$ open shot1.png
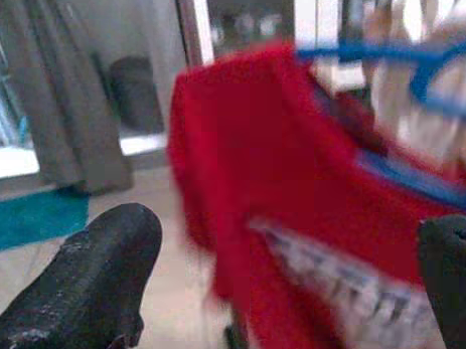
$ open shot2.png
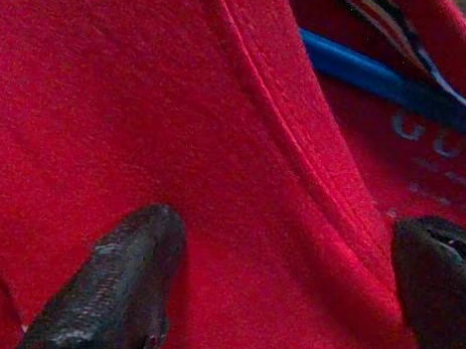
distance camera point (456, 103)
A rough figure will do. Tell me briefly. 9 cm, roughly.
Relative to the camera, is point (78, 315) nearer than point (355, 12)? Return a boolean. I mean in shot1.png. True
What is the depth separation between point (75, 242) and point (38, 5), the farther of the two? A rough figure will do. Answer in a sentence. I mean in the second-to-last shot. My estimate is 110 cm.
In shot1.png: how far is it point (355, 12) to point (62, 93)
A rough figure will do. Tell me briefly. About 93 cm, straight-line.
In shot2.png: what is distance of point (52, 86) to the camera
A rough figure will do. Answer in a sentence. Point (52, 86) sits about 9 cm away.
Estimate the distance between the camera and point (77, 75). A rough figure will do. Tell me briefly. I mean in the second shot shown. 9 cm.
